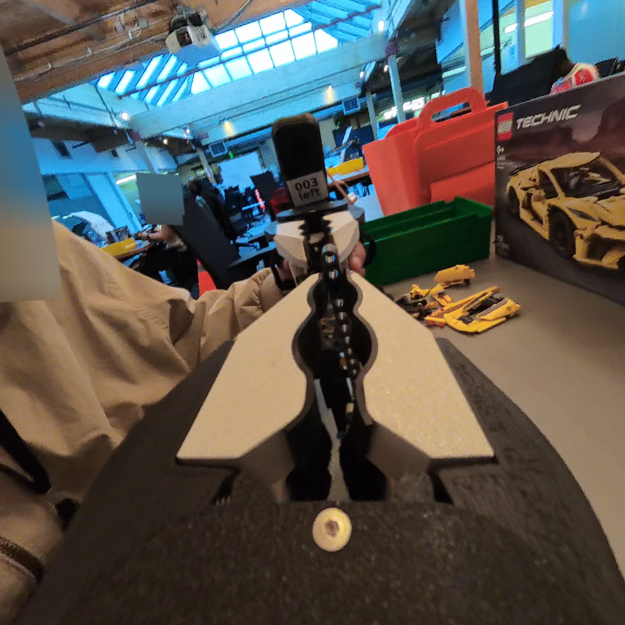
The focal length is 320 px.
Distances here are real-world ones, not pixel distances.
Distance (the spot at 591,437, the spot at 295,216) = 0.327 m
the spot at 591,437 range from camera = 0.254 m
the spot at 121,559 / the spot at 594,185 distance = 0.546 m
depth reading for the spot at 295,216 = 0.299 m
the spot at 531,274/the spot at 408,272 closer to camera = the spot at 531,274
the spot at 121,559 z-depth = 0.053 m
